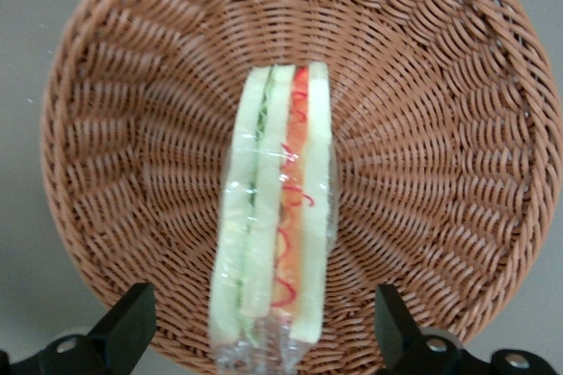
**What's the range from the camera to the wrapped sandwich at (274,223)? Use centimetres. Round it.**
About 17 cm.

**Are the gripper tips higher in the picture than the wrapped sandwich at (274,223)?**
No.

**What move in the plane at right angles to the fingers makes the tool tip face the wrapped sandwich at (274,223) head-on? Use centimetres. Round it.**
Right: 0 cm / up: 3 cm.

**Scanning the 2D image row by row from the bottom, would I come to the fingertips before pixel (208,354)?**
No.

